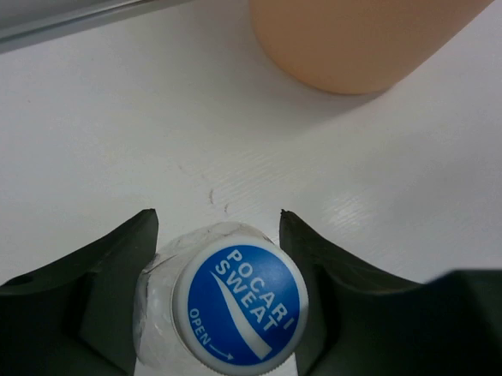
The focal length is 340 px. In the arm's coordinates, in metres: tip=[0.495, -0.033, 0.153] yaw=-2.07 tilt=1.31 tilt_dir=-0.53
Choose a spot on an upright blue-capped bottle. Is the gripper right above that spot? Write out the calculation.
Upright blue-capped bottle: pixel (236, 307)
Going straight down, the gripper lands at: (205, 273)
Gap right in the picture ≈ 0.001 m
Gap up in the picture ≈ -0.042 m
Picture right, in the arm's axes = (cos(yaw), sin(yaw)) = (cos(-2.07), sin(-2.07)) = (-0.479, -0.878)
Picture up, in the arm's axes = (-sin(yaw), cos(yaw)) = (0.878, -0.479)
Move = gap right × picture right + gap up × picture up = 0.001 × (-0.479, -0.878) + (-0.042) × (0.878, -0.479) = (-0.037, 0.019) m
Target = tip + move = (0.495, -0.033) + (-0.037, 0.019) = (0.458, -0.014) m
Length of the move = √((-0.037)² + 0.019²) = 0.042 m
Lined up (within 0.02 m)? 0.042 ≥ 0.02, so no
